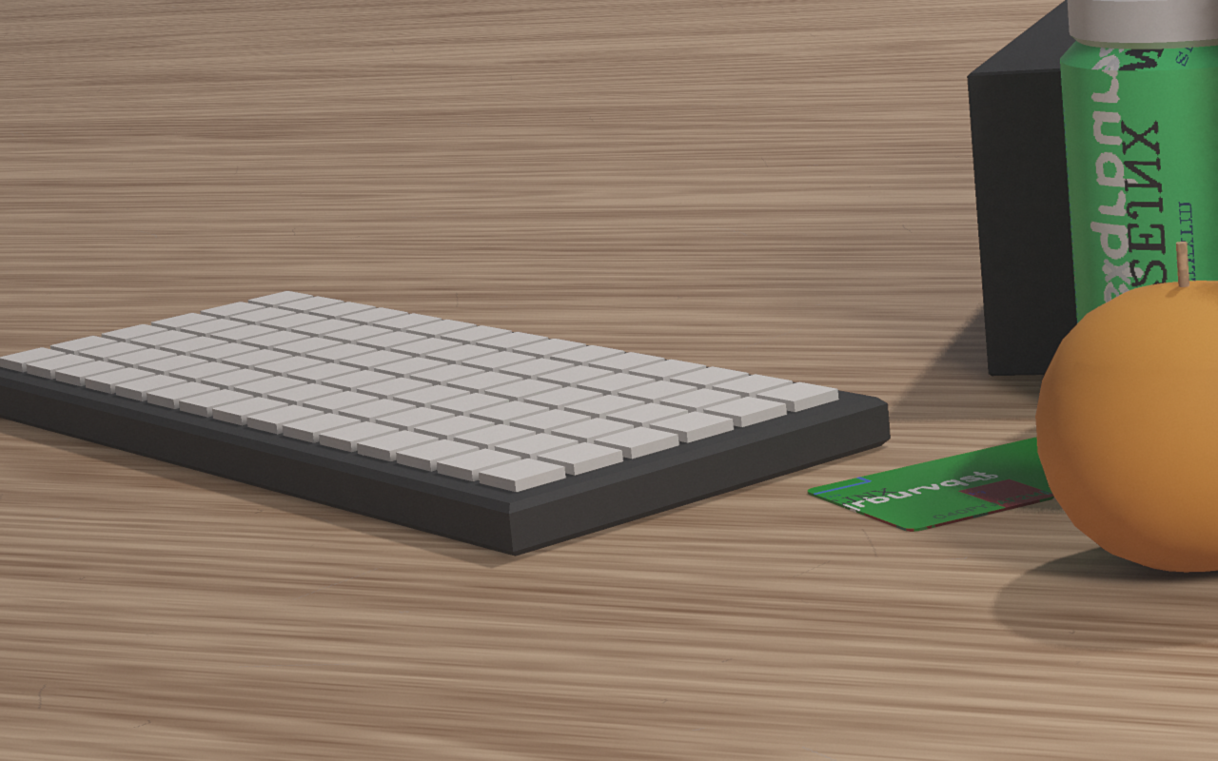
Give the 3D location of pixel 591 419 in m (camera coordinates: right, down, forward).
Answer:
(-0.005, 0.011, 0.893)

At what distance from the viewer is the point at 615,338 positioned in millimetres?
1076

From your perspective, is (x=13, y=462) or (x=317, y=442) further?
(x=13, y=462)

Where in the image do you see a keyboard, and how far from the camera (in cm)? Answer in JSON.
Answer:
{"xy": [433, 417], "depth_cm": 91.5}

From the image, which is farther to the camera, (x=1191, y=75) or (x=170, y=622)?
(x=1191, y=75)

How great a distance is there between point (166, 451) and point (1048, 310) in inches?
10.31

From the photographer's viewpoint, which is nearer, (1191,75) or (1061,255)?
(1191,75)

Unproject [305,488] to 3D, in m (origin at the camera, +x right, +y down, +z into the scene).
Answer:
(-0.083, 0.030, 0.901)

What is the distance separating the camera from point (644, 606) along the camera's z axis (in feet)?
2.547

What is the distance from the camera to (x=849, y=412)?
89.3cm

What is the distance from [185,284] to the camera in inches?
49.05

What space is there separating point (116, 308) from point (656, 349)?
254 mm

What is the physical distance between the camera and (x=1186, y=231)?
0.867 metres

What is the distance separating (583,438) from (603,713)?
7.16 inches

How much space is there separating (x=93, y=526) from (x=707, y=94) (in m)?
0.762

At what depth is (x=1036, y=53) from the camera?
3.211 ft

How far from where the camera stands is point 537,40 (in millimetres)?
1905

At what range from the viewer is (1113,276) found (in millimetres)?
883
